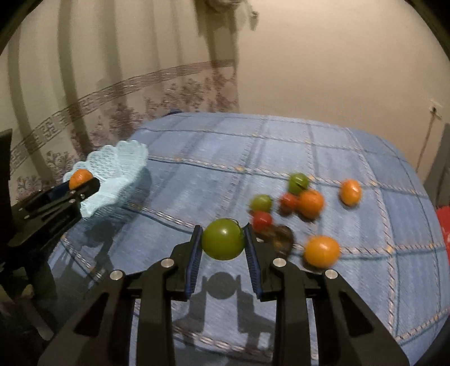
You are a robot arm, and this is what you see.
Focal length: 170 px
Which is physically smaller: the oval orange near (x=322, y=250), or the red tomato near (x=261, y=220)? the red tomato
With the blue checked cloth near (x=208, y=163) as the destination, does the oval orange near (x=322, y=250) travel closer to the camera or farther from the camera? farther
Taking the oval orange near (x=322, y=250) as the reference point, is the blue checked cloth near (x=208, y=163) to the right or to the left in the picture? left
